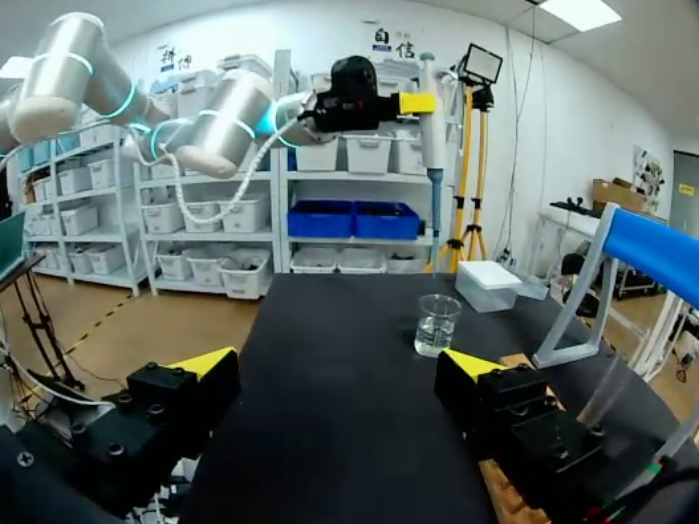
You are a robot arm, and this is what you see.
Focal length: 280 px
how far is the surface at (248,243) from the surface at (365,317) in real life
6.1 feet.
closer one? the surface at (273,165) / the surface at (365,317)
The surface at (365,317).
How far are the surface at (194,80) and the surface at (442,149) from each other?
6.5 feet.
Say whether the surface at (244,334) sits closer to the lens than the surface at (248,243) does.
Yes.
Which is at a greater distance from the camera, the surface at (442,149) or the surface at (194,80)?
The surface at (194,80).
From this vantage point, how far off is the surface at (191,247)?
6.9 feet.
Judging from the image, how far is the surface at (191,247) from the surface at (273,165)?
3.6 feet.
